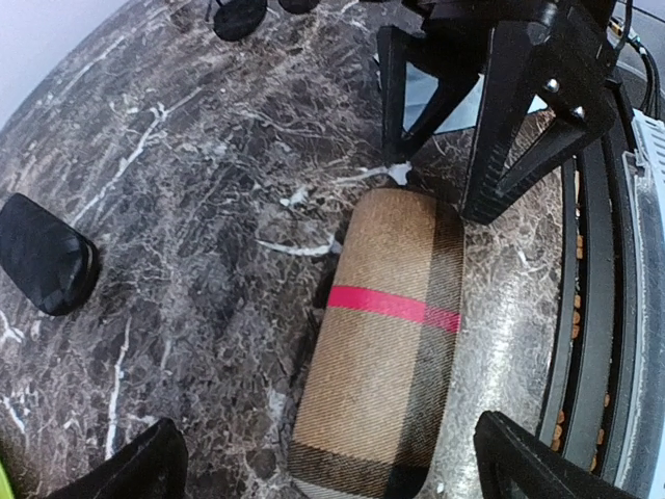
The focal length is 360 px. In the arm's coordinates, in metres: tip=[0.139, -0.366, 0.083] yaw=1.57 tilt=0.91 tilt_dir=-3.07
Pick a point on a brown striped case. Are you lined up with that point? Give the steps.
Brown striped case: at (370, 413)
Where the gripper would land if lowered vertically: (341, 435)
Gap right in the picture ≈ 0.012 m
Gap up in the picture ≈ 0.008 m
Picture right, in the arm's axes = (cos(yaw), sin(yaw)) = (cos(1.57), sin(1.57)) = (0.001, 1.000)
Picture up, in the arm's axes = (-sin(yaw), cos(yaw)) = (-1.000, 0.001)
Move = gap right · picture right + gap up · picture up = 0.012 · (0.001, 1.000) + 0.008 · (-1.000, 0.001) = (-0.008, 0.012) m
Target = tip + move = (0.139, -0.366) + (-0.008, 0.012) = (0.131, -0.354) m
Distance to move = √((-0.008)² + 0.012²) = 0.014 m
Lined up (within 0.02 m)? 0.014 < 0.02, so yes
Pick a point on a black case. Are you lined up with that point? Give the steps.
Black case: at (49, 260)
Where the gripper would land if lowered vertically: (341, 435)
Gap right in the picture ≈ -0.190 m
Gap up in the picture ≈ 0.089 m
Picture right, in the arm's axes = (cos(yaw), sin(yaw)) = (cos(1.57), sin(1.57)) = (0.001, 1.000)
Picture up, in the arm's axes = (-sin(yaw), cos(yaw)) = (-1.000, 0.001)
Move = gap right · picture right + gap up · picture up = -0.190 · (0.001, 1.000) + 0.089 · (-1.000, 0.001) = (-0.089, -0.190) m
Target = tip + move = (0.139, -0.366) + (-0.089, -0.190) = (0.050, -0.556) m
Distance to move = √((-0.089)² + (-0.190)²) = 0.210 m
Lined up (within 0.02 m)? 0.210 ≥ 0.02, so no
